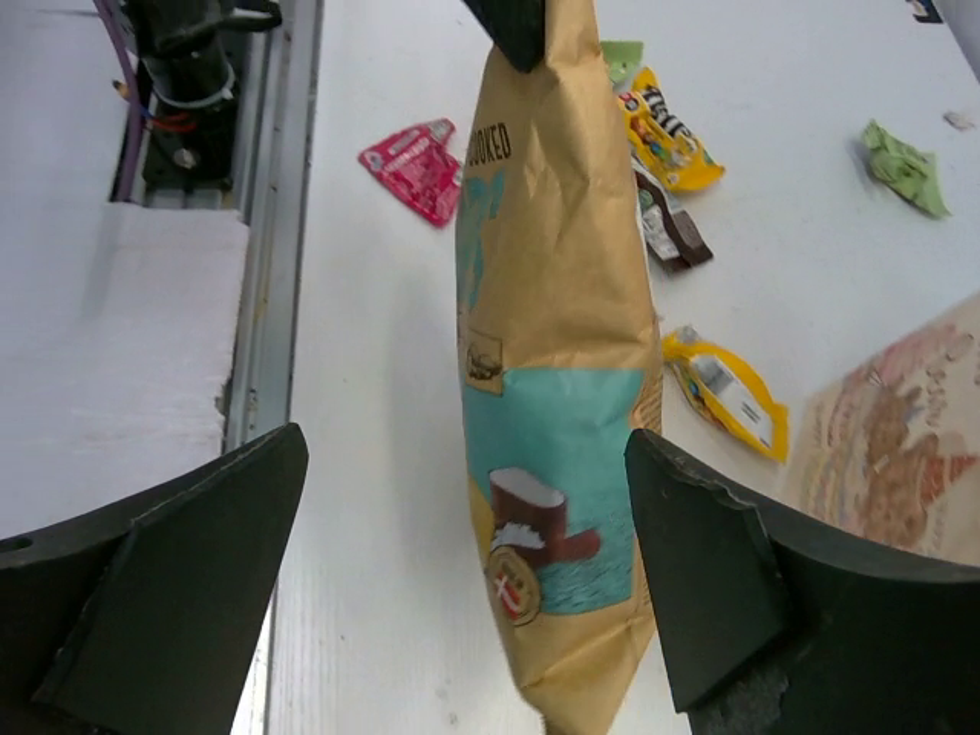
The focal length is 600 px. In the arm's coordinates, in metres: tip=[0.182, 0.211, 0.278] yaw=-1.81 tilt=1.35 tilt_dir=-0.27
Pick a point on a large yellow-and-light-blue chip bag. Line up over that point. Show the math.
Large yellow-and-light-blue chip bag: at (559, 368)
Spot straight below the gripper: (429, 583)
Gap right in the picture ≈ 0.033 m
Gap up in the picture ≈ 0.038 m
Picture right, in the arm's axes = (cos(yaw), sin(yaw)) = (cos(-1.81), sin(-1.81)) = (-0.237, -0.972)
Picture up, in the arm's axes = (-sin(yaw), cos(yaw)) = (0.972, -0.237)
Move = gap right × picture right + gap up × picture up = 0.033 × (-0.237, -0.972) + 0.038 × (0.972, -0.237) = (0.029, -0.041) m
Target = tip + move = (0.182, 0.211) + (0.029, -0.041) = (0.211, 0.170) m
Length of the move = √(0.029² + (-0.041)²) = 0.050 m
Already lined up (within 0.02 m)? 0.050 ≥ 0.02, so no
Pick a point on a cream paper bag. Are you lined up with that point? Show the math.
Cream paper bag: at (904, 444)
Spot straight below the gripper: (429, 583)
Gap right in the picture ≈ 0.233 m
Gap up in the picture ≈ 0.053 m
Picture right, in the arm's axes = (cos(yaw), sin(yaw)) = (cos(-1.81), sin(-1.81)) = (-0.237, -0.972)
Picture up, in the arm's axes = (-sin(yaw), cos(yaw)) = (0.972, -0.237)
Move = gap right × picture right + gap up × picture up = 0.233 × (-0.237, -0.972) + 0.053 × (0.972, -0.237) = (-0.004, -0.239) m
Target = tip + move = (0.182, 0.211) + (-0.004, -0.239) = (0.178, -0.028) m
Length of the move = √((-0.004)² + (-0.239)²) = 0.239 m
Lined up (within 0.02 m)? 0.239 ≥ 0.02, so no
